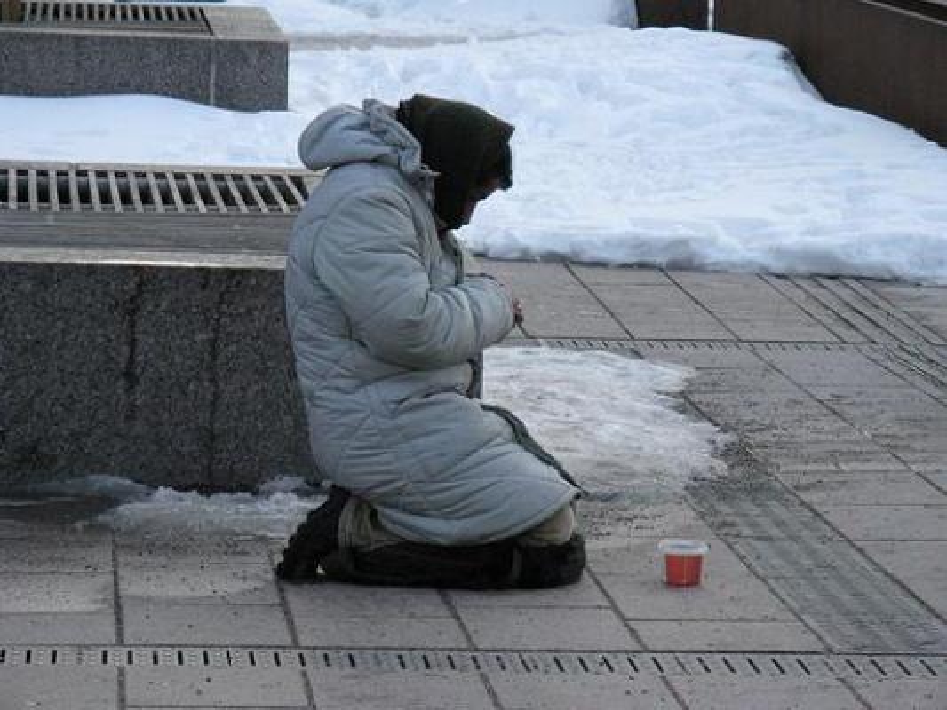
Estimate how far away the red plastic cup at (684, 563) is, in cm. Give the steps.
Endpoints: (658, 548), (709, 548)
Actual span ≈ 13.5 cm
Span in the image = 709 - 658 = 51 px
Focal length ≈ 4320 px
Depth = focal length · actual span / span in the image = 4320 · 13.5 / 51 = 1143.5 cm
